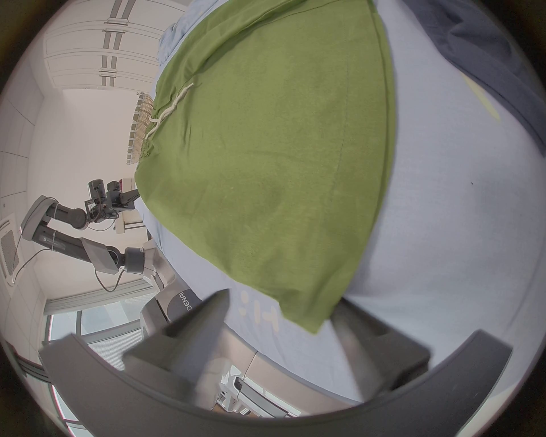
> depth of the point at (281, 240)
8.8 cm
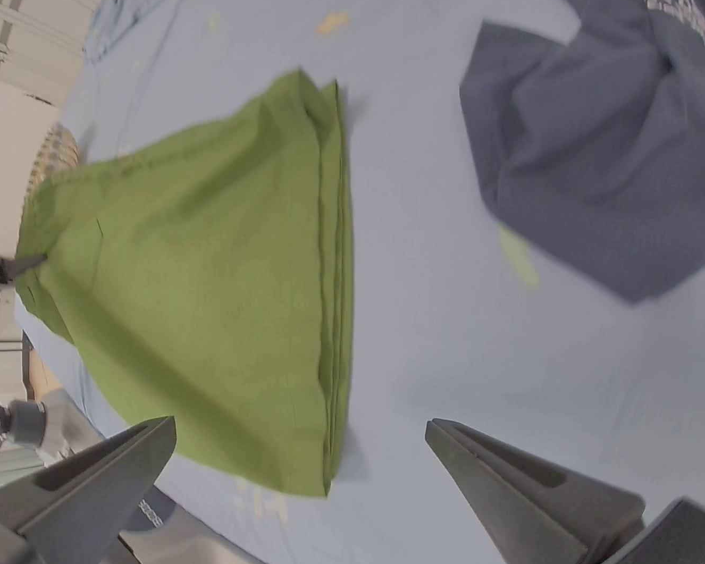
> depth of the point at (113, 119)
32.3 cm
